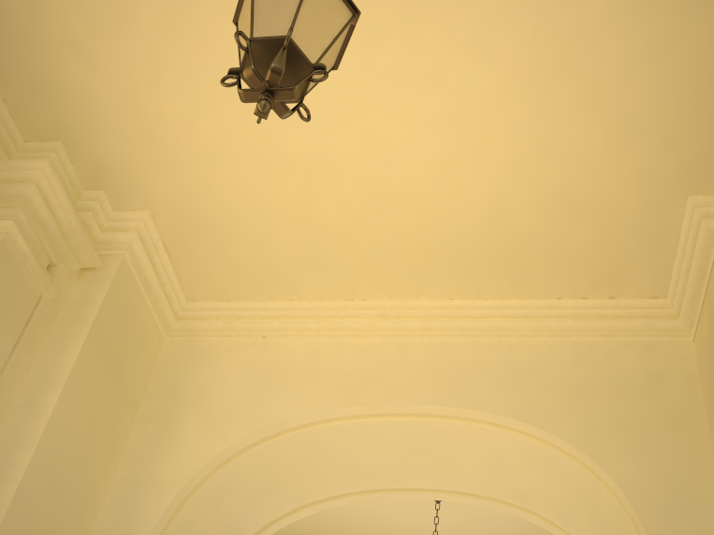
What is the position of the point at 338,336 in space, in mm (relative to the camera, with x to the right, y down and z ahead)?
(-160, 586, 7001)

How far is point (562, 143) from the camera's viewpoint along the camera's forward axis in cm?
577

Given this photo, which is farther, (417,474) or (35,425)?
(417,474)

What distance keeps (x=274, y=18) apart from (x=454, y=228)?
352cm

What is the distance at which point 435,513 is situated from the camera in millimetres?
9209

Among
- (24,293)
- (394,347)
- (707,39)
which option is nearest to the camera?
(707,39)

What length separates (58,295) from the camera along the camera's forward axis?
6.24 m

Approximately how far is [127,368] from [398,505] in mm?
3978

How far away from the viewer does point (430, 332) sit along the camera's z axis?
685 cm

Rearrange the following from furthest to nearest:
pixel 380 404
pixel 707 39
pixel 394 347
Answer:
pixel 394 347 > pixel 380 404 > pixel 707 39

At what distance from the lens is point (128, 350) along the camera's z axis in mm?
6633

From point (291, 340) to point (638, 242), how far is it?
2938 mm

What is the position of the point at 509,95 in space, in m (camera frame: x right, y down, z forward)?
(1.00, -1.11, 5.60)

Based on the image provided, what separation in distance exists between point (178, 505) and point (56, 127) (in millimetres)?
2921

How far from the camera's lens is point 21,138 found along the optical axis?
6.38 meters

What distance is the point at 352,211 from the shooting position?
642 cm

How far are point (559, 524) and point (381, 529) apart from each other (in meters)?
3.44

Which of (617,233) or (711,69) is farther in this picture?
(617,233)

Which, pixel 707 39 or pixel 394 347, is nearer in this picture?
pixel 707 39

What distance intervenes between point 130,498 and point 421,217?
3071 millimetres

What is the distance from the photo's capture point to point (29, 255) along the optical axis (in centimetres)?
587

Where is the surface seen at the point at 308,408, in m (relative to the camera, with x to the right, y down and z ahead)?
(-0.39, 1.12, 6.49)

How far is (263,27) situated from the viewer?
3.05m
